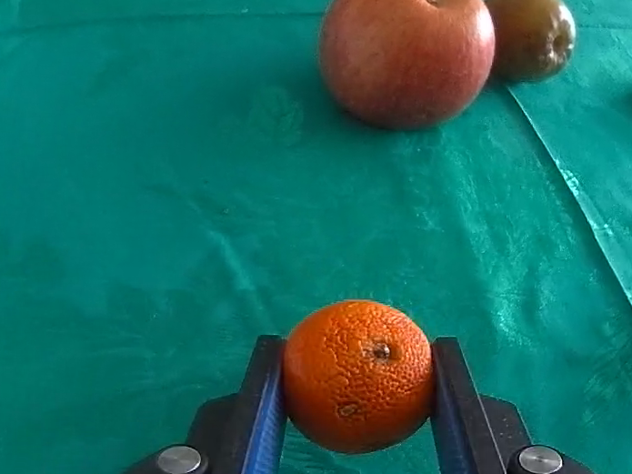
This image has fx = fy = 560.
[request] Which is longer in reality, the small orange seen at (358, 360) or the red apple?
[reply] The red apple
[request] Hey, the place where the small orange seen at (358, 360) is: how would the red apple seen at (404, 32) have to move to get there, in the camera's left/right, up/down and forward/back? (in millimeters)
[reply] 16 mm to the left, 90 mm down and 84 mm back
